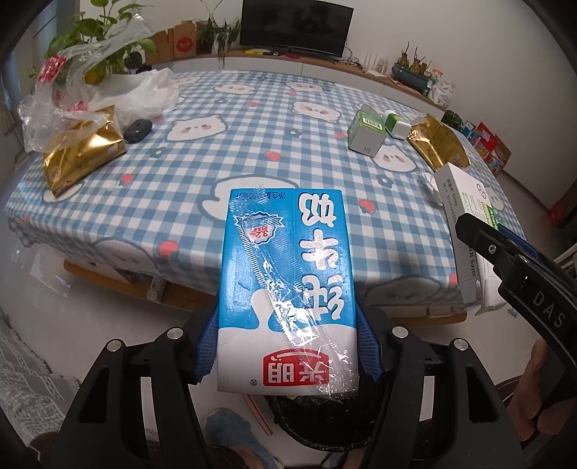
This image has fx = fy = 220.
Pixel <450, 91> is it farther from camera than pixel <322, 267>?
yes
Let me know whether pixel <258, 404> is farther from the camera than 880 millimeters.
no
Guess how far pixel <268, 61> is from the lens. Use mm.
1121
